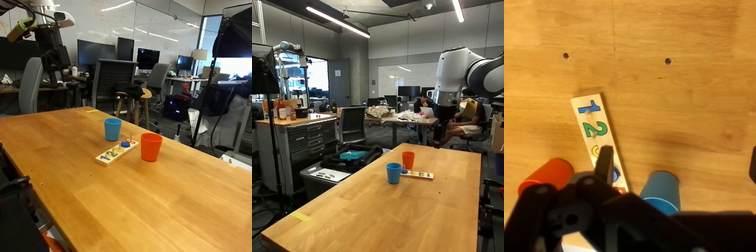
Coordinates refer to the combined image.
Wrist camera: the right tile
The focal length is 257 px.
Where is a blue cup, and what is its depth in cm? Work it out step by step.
Pixel: (663, 189)
Edges: (647, 180), (680, 201)
Size in the image = √((680 − 647)² + (201 − 180)²) = 39 px
Actual size ≈ 6.4 cm
Distance = focal length × actual size ÷ size in the image = 257 × 6.4 ÷ 39 = 42.2 cm
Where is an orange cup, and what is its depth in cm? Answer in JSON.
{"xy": [551, 173], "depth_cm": 44.8}
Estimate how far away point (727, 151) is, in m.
0.414
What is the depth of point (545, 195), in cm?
10.0
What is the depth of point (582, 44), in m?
0.388
